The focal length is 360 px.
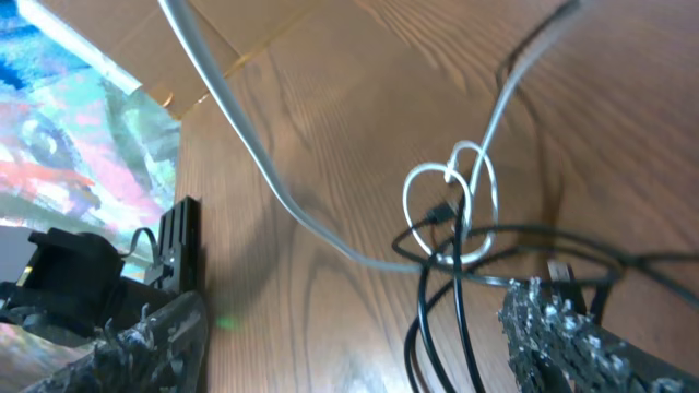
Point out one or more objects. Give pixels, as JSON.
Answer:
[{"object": "black cable", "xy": [461, 318]}, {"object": "white cable", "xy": [250, 144]}]

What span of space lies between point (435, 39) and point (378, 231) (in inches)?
10.47

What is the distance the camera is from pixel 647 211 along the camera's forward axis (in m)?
0.222

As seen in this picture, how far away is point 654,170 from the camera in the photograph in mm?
231

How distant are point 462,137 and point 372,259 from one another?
5.62 inches

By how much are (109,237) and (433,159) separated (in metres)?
1.063

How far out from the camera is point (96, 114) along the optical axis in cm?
80.4

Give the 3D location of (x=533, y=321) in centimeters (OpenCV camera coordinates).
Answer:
(4.3, 2.9, 8.1)

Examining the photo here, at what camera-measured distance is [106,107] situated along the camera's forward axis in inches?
31.50

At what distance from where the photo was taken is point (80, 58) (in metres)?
0.725

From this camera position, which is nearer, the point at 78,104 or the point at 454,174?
the point at 454,174

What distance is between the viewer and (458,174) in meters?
0.311

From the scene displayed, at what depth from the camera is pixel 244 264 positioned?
0.414 metres

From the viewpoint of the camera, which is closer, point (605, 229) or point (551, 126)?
point (605, 229)

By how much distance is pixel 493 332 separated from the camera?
23.3 centimetres

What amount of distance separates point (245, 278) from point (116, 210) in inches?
31.17

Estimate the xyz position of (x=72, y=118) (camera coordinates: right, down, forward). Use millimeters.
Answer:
(-621, -174, 797)

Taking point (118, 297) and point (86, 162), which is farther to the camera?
point (86, 162)
